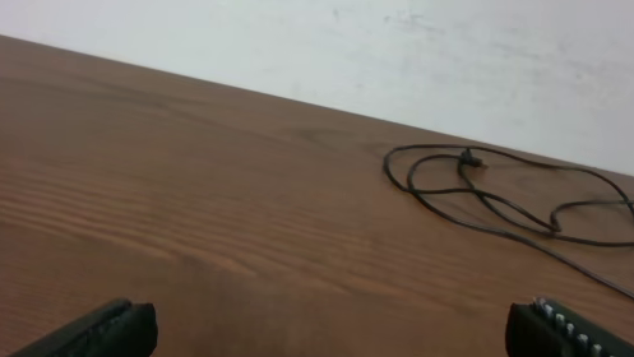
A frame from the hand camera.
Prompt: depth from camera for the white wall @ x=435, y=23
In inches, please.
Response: Roughly 21.3 inches from the viewpoint.

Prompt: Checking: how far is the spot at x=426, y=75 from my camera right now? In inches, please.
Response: I'd estimate 22.7 inches.

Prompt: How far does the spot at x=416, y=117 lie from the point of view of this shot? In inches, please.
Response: 24.0 inches, roughly.

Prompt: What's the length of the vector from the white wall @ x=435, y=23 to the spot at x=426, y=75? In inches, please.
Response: I'd say 2.8 inches.

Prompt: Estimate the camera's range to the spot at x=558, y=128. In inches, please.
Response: Maybe 23.4 inches.

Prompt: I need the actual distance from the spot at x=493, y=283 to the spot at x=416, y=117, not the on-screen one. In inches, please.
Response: The distance is about 12.1 inches.

